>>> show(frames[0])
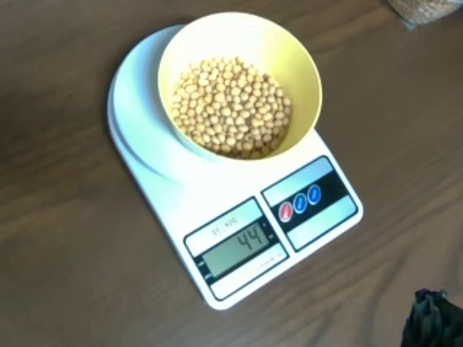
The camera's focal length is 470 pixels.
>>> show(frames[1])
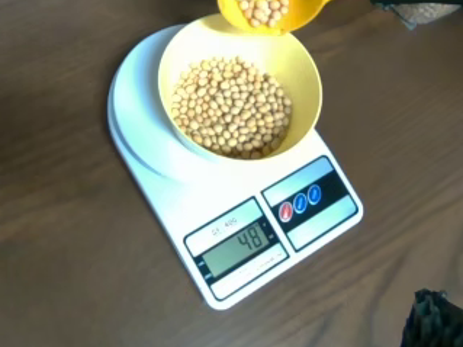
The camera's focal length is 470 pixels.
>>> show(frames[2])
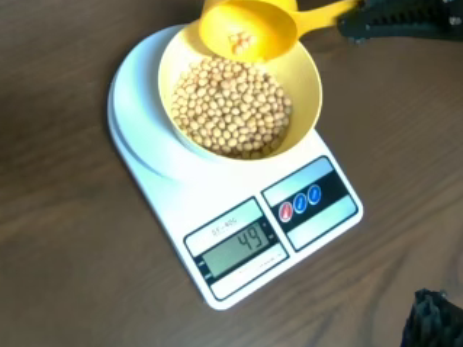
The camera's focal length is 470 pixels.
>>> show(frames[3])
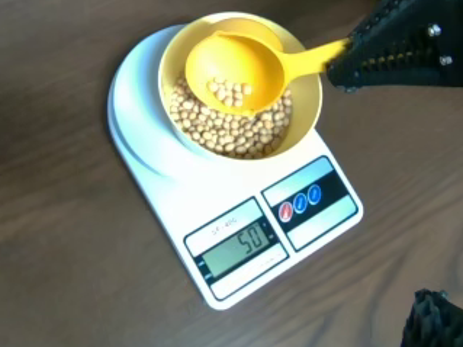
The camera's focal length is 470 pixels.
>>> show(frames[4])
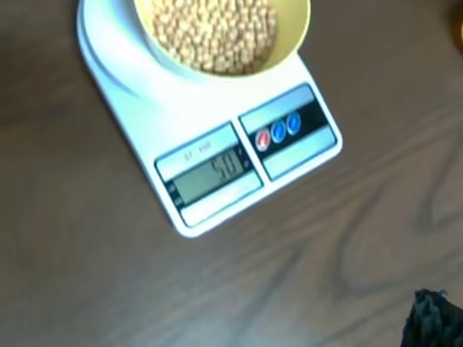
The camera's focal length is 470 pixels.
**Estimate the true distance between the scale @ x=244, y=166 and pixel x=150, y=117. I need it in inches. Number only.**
3

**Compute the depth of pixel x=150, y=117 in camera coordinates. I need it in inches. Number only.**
13

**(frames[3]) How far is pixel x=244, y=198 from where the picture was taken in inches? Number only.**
15

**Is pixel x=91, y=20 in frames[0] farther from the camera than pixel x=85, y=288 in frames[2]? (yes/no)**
Yes

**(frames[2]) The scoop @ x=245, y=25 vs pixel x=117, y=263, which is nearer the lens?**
scoop @ x=245, y=25

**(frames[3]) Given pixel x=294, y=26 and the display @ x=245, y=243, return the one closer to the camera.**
display @ x=245, y=243

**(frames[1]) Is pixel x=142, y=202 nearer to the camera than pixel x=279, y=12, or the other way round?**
pixel x=279, y=12

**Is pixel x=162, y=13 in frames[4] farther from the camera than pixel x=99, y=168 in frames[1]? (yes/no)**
No

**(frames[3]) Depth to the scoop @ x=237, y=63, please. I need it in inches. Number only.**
12

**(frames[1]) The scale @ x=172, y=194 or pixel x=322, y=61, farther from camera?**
pixel x=322, y=61

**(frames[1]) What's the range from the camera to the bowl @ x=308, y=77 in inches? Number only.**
14

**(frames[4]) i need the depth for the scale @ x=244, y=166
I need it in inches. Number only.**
14

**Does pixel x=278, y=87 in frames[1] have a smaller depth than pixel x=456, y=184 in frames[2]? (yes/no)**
Yes

